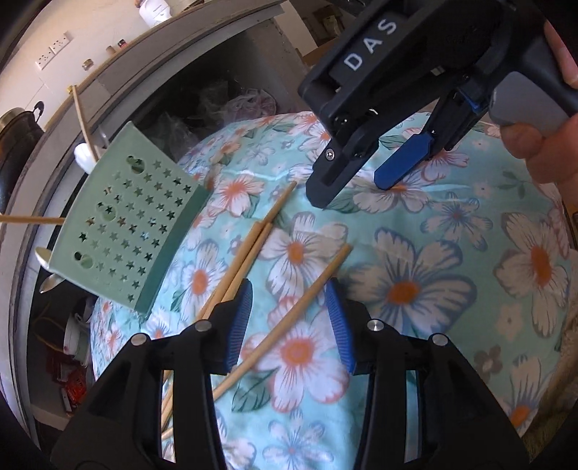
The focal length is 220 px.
For this photo, is the green star-holed utensil holder near [133, 224] or the surface at [215, 283] closer to the camera? -> the surface at [215, 283]
how much deeper in the frame is the surface at [265, 223] than the surface at [336, 371]
Measure in mm. Say it as you would aloud. -> eighty-two millimetres
Report the depth value at the surface at [197, 124]. Measure in mm. Say it as you would aloud. -> six hundred sixty-two millimetres
depth of the surface at [431, 207]
Measure in mm. Say it as you would aloud. -> one hundred twenty-one millimetres
Now find how far the surface at [197, 124] is from the green star-holed utensil holder near [133, 224]. Measure in mm. Say it as you would aloud. -> six hundred ten millimetres
